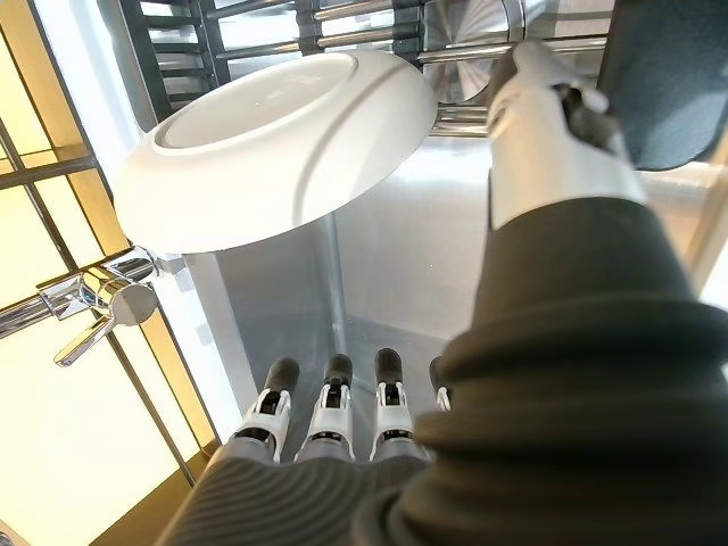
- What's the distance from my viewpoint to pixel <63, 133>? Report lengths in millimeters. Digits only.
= 345
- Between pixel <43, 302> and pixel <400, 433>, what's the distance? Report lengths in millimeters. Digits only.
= 374
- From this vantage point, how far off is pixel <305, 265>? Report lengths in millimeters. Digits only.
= 475
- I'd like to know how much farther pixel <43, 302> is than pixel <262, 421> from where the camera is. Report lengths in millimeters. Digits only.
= 223
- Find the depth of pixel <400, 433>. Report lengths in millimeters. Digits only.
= 93
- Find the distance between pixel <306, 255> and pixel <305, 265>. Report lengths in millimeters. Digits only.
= 14
